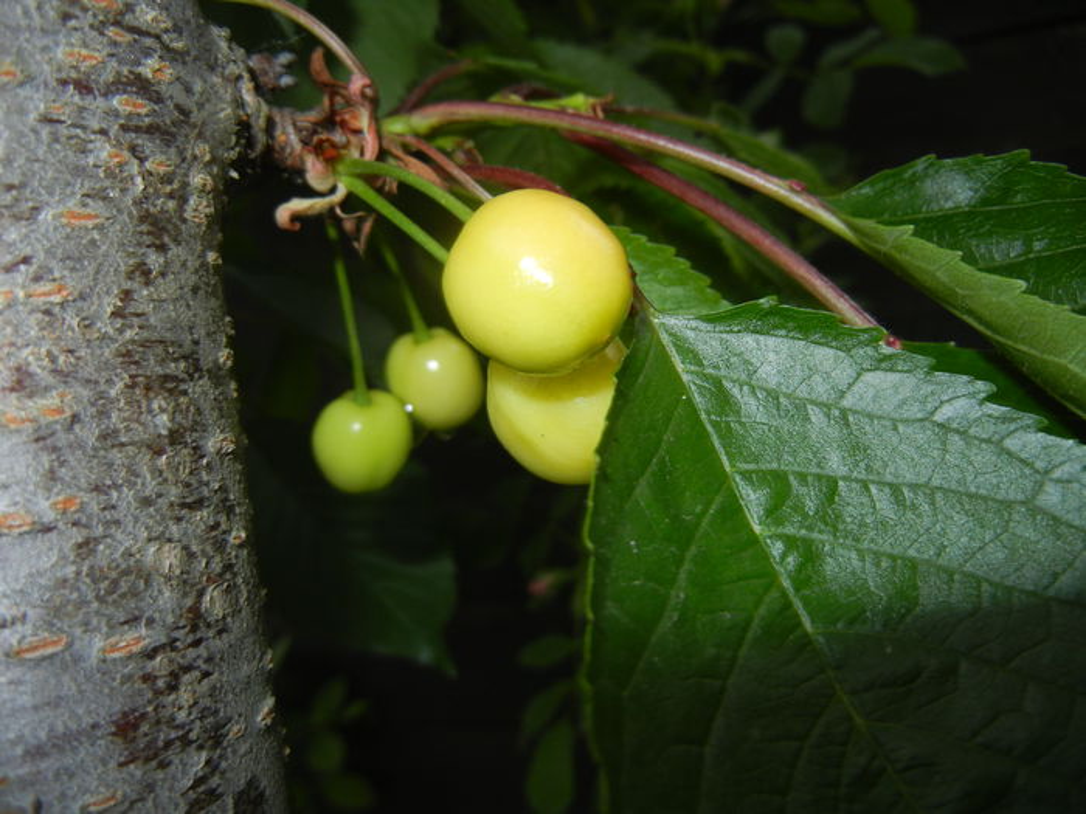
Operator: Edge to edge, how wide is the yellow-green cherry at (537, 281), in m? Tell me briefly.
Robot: From the image, the width of the yellow-green cherry at (537, 281) is estimated at 0.017 m.
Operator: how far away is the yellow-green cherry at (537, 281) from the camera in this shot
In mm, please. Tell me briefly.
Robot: The yellow-green cherry at (537, 281) appears at a camera distance of 111 mm.
